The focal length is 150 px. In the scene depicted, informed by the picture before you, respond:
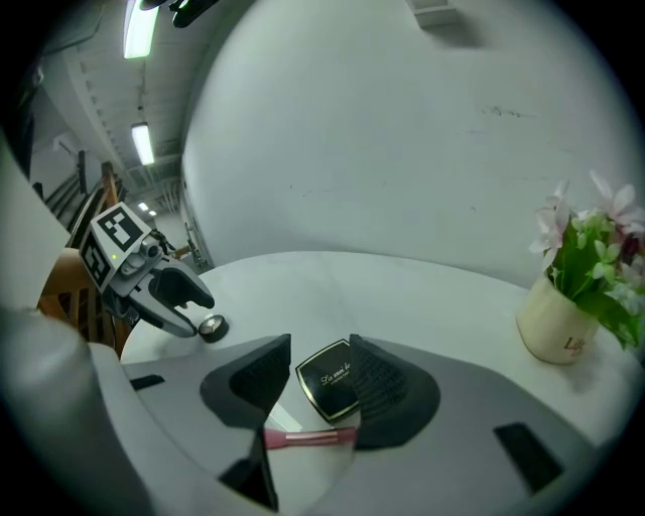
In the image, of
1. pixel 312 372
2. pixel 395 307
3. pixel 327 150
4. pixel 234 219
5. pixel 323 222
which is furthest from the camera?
pixel 234 219

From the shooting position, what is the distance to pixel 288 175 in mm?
476

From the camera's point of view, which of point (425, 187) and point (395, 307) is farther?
point (425, 187)

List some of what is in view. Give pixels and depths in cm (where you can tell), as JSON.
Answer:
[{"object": "pink stick", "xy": [306, 437]}, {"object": "square black compact", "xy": [330, 382], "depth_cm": 11.4}]

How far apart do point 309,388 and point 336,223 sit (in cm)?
39.2

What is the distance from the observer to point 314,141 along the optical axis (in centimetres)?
36.2

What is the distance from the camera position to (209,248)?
2.143 meters

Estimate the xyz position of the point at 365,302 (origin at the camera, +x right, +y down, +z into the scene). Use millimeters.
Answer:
(68, 68, 232)

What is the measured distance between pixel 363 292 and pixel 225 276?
0.393 m

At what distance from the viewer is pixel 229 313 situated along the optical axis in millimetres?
251

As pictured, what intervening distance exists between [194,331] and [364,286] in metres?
0.280

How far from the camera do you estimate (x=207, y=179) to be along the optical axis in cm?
111.0

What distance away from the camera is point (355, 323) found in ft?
0.651

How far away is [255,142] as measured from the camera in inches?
20.25

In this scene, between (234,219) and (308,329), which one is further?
(234,219)

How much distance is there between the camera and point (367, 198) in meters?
0.343

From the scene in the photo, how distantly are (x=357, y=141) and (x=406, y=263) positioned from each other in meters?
0.303

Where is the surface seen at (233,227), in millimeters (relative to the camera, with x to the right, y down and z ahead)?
(-660, -240, 1024)
